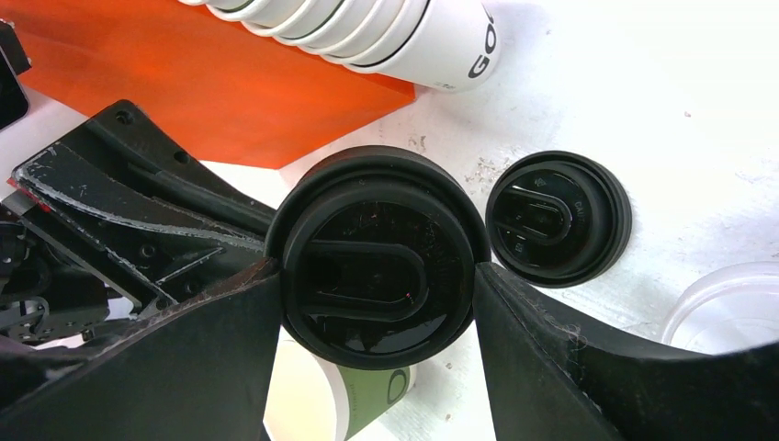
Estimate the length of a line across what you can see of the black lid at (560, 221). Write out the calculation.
True size ≈ 8.5 cm
Edge pixels: (508, 169), (607, 269)
Size in pixels = √((607 − 508)² + (269 − 169)²) = 141 px
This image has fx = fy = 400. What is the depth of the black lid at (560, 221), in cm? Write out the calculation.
Depth = focal length × true size ÷ size in pixels = 400 × 8.5 ÷ 141 = 24.1 cm
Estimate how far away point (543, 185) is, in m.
0.248
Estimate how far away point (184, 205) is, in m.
0.193
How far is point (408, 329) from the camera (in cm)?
14.6
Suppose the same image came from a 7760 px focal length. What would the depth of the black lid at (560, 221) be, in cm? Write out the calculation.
Depth = focal length × true size ÷ size in pixels = 7760 × 8.5 ÷ 141 = 467.8 cm
